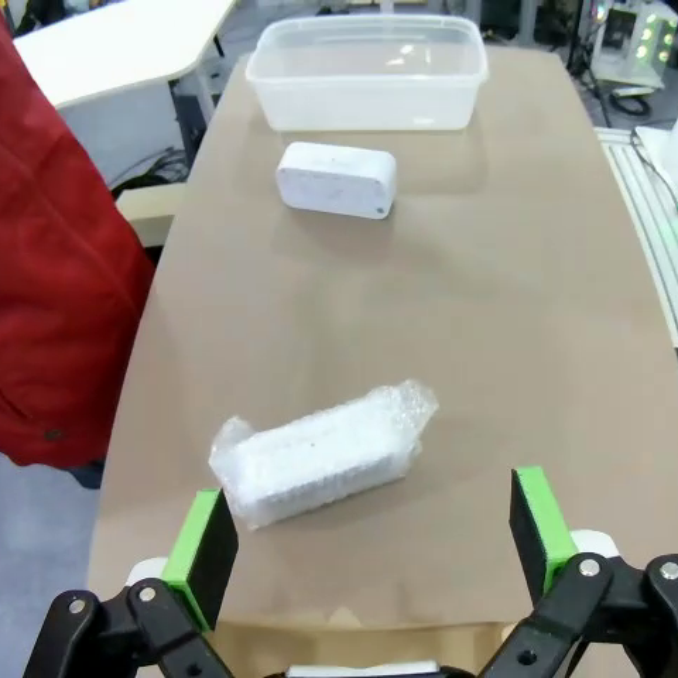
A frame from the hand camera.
Prompt: Need depth of the bare white clock from the camera. Measure in centimetres. Just the number.
Response: 56.1

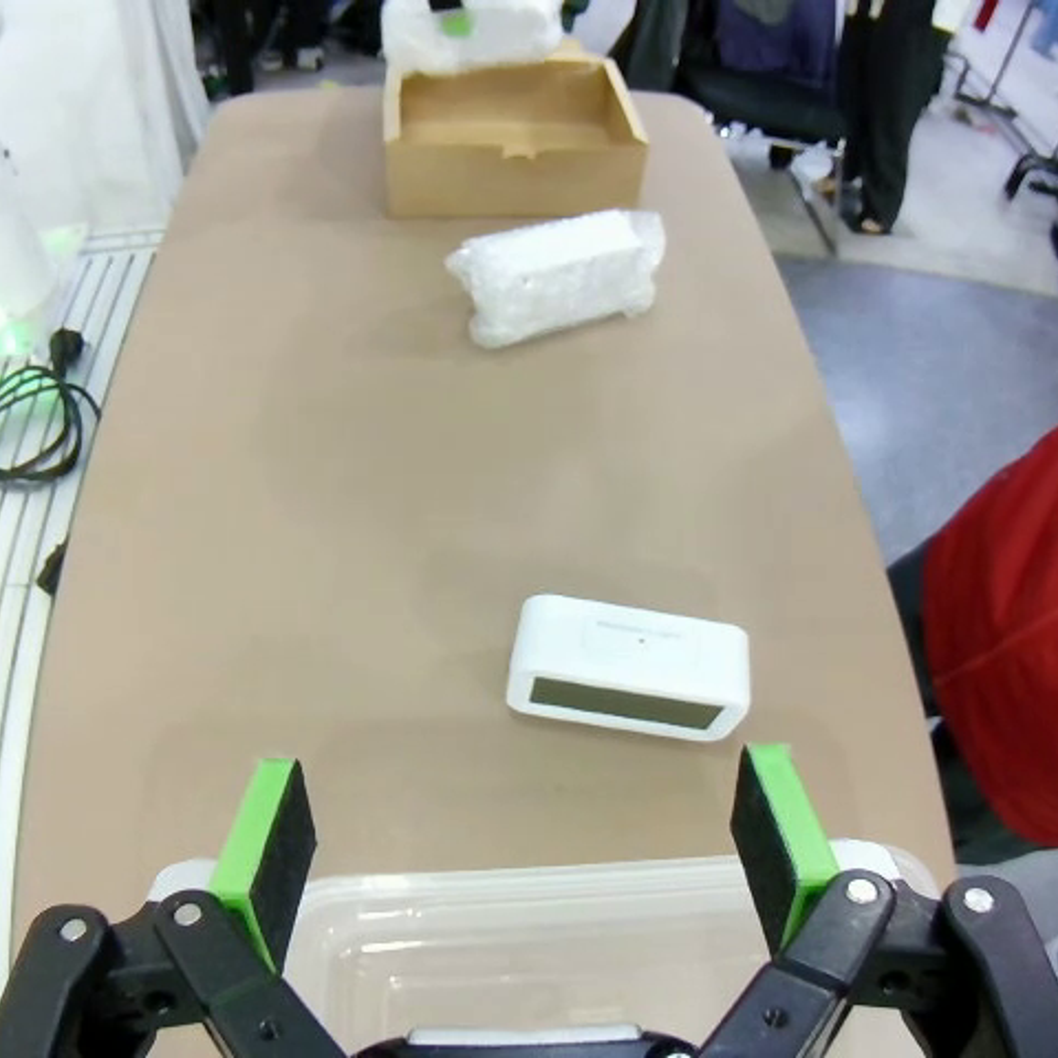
Prompt: Need depth of the bare clock from the camera. Measure in centimetres. Just the number.
Response: 43.0

